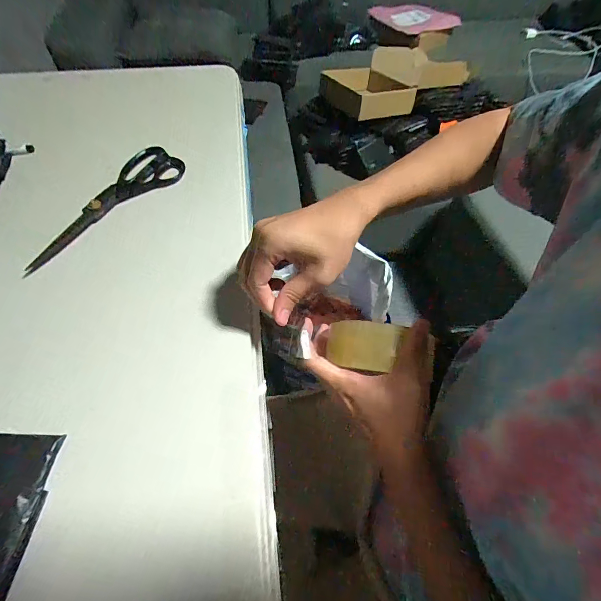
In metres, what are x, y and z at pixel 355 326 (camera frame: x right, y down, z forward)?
(0.056, 0.027, 0.356)

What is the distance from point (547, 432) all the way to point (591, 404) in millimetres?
37

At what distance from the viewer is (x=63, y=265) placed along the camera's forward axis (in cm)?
41.4

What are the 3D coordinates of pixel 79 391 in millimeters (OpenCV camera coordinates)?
(-258, 107, 406)

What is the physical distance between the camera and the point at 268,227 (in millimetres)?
295

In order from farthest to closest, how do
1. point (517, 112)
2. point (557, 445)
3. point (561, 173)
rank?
point (517, 112), point (561, 173), point (557, 445)

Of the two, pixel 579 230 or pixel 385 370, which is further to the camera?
pixel 385 370

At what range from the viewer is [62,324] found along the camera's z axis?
411mm

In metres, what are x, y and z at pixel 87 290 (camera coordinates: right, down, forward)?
(-0.264, -0.012, 0.430)

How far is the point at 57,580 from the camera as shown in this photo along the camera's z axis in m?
0.323

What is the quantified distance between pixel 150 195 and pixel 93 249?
0.334ft

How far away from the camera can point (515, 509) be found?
0.250 meters

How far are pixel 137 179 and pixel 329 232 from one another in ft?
1.045

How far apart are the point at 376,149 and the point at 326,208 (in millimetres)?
986

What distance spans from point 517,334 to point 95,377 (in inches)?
17.78

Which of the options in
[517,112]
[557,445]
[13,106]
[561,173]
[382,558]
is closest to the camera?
[557,445]

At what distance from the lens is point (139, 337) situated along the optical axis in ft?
1.533

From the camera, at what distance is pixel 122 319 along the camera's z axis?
0.455 meters

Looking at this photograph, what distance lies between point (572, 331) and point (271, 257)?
8.70 inches

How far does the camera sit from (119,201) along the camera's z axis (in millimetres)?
443

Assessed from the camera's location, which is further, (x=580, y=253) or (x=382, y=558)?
(x=382, y=558)

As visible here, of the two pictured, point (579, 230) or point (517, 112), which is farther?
point (517, 112)

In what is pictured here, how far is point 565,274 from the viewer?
0.244 metres
